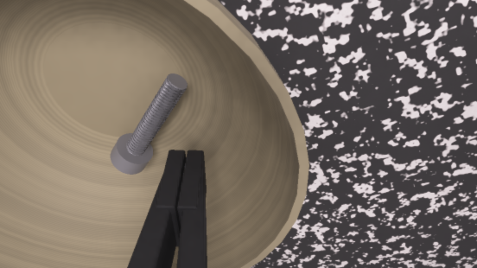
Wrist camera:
Prompt: How far does the bolt sit from the gripper fingertips?
Response: 4.0 centimetres.

Prompt: How far does the bowl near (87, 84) sit from the gripper fingertips?
Response: 6.8 centimetres.

Prompt: How far does pixel (334, 264) sit from the gripper fingertips?
Response: 18.6 centimetres.

Prompt: How far does pixel (304, 246) sit from the gripper fingertips?
Response: 15.3 centimetres.

